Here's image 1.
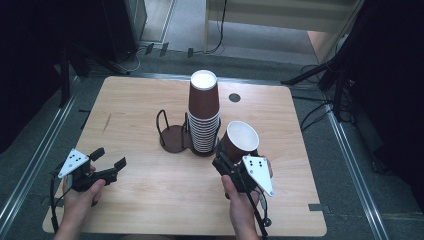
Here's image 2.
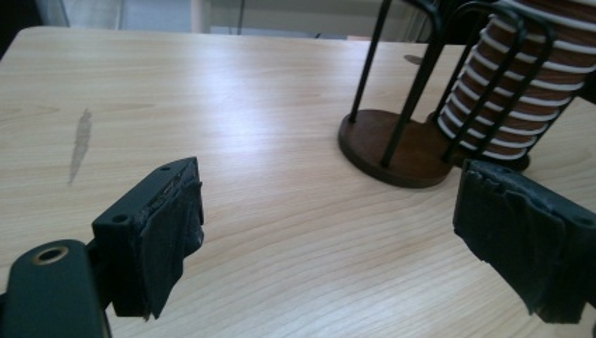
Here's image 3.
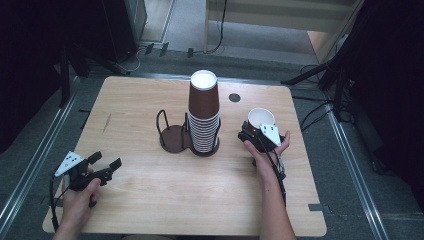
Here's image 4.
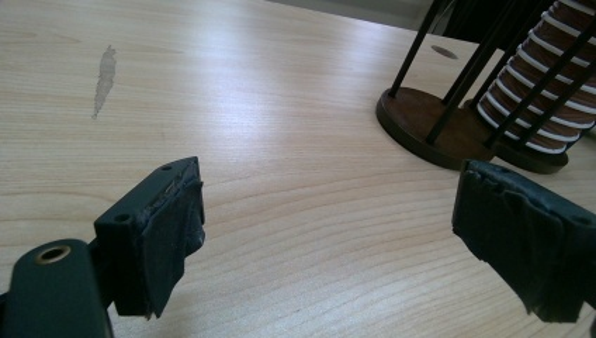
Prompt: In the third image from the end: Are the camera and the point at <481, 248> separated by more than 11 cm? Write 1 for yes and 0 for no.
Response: 0

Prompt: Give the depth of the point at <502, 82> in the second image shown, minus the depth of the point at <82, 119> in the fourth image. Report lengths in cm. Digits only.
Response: 8.1

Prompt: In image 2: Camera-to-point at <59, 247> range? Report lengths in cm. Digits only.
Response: 6.2

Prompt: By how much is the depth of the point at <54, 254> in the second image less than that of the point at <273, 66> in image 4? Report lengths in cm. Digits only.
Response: 21.9

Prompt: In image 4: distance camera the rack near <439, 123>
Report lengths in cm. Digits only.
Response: 22.4

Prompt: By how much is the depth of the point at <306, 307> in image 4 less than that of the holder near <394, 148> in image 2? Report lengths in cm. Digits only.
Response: 11.5

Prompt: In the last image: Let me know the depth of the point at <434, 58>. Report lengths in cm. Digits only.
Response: 46.3

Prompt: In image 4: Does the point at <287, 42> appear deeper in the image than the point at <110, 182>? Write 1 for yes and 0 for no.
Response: 1

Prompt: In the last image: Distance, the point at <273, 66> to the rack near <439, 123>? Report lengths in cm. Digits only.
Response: 15.1

